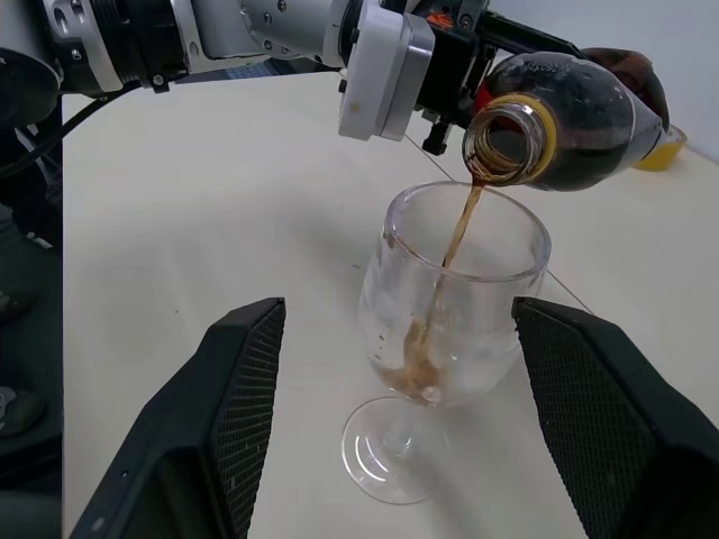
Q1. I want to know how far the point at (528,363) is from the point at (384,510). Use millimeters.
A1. 191 mm

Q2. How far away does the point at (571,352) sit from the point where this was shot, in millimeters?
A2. 78 mm

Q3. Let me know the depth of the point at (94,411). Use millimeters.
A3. 272 mm

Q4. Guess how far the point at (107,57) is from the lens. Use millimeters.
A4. 226 mm

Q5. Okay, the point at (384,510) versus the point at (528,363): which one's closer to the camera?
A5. the point at (528,363)

